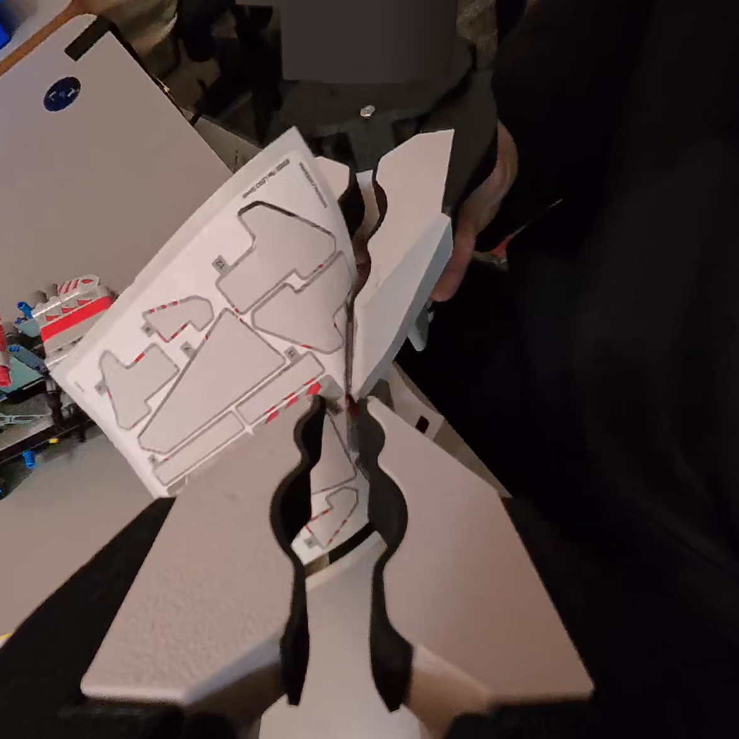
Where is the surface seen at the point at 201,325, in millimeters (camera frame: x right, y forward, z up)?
(-47, 144, 11)

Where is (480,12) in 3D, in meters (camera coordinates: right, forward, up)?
(0.262, 1.425, 0.841)

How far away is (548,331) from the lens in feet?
0.931

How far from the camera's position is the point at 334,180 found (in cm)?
19.6

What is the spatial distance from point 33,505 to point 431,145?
291 millimetres

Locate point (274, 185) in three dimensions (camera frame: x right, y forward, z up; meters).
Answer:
(-0.025, 0.142, 0.046)

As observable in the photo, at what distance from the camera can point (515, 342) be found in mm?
298

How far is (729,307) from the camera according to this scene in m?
0.199

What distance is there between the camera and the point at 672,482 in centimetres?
21.4

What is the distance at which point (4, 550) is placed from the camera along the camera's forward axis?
280 mm

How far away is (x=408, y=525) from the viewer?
0.289 ft

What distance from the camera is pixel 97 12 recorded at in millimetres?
854

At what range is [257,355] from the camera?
0.146 meters
